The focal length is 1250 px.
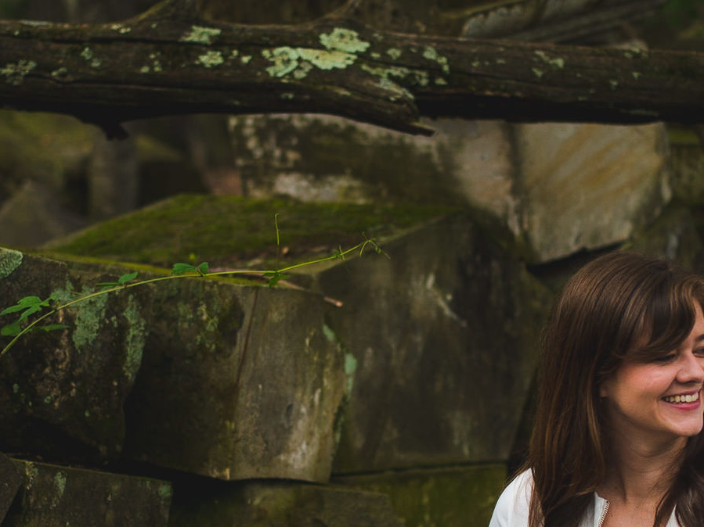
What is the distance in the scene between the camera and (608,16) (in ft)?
14.0

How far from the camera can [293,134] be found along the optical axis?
13.7 ft

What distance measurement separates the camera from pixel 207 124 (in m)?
12.6

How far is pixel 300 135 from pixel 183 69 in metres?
0.82

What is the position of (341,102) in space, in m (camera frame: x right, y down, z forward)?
(-0.03, -0.43, 3.40)

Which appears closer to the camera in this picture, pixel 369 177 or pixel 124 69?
pixel 124 69

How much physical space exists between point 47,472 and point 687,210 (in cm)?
272

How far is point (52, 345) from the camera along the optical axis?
2.70 m

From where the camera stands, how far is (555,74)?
3629 mm

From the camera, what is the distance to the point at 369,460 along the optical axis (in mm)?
3278

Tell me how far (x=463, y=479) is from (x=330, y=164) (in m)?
1.15

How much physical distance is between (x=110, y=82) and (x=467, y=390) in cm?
132

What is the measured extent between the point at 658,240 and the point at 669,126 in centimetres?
92

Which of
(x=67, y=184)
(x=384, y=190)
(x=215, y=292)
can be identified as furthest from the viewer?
(x=67, y=184)

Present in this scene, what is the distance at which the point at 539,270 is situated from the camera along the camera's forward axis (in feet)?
12.9

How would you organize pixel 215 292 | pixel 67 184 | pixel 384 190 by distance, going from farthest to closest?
pixel 67 184 → pixel 384 190 → pixel 215 292

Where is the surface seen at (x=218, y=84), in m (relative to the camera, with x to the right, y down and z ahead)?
(-0.36, -0.48, 3.41)

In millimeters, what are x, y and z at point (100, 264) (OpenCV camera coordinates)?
(-583, 6, 2913)

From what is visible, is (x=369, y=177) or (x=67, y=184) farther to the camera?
(x=67, y=184)

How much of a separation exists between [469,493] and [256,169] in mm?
1363

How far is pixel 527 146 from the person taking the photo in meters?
3.83

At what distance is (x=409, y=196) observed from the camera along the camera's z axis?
396 cm
